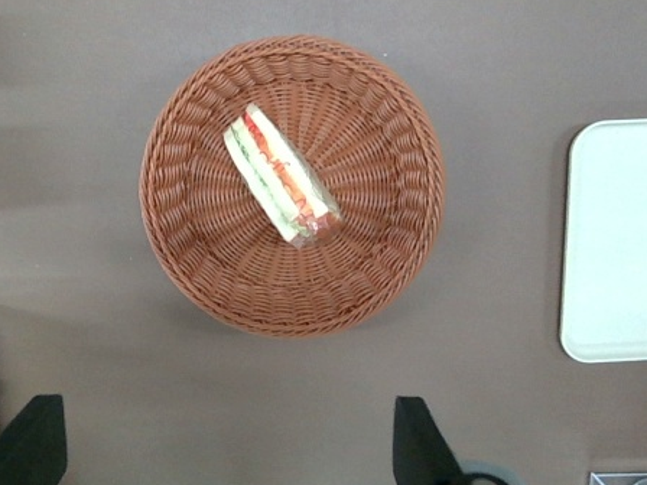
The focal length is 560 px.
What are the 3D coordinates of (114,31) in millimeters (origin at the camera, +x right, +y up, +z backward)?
(-212, 215, -546)

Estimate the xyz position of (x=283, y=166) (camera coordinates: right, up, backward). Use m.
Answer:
(-0.036, 0.067, -0.493)

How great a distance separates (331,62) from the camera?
0.521m

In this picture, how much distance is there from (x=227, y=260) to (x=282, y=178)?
5.68 inches

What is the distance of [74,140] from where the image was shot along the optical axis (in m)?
0.566

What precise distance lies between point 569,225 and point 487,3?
24.8 centimetres

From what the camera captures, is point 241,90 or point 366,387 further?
point 366,387

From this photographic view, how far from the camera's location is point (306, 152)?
22.24 inches

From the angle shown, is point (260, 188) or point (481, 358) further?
point (481, 358)

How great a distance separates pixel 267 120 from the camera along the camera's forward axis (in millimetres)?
522

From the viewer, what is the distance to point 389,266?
0.578 m

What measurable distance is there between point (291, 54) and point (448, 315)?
0.330m

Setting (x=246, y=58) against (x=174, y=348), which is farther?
(x=174, y=348)

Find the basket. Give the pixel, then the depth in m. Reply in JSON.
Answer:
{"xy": [201, 248], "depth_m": 0.583}

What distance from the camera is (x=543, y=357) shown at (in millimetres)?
657

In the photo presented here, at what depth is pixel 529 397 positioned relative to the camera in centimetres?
66.6

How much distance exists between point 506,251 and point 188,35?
40.7 cm

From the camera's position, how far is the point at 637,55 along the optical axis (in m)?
0.590
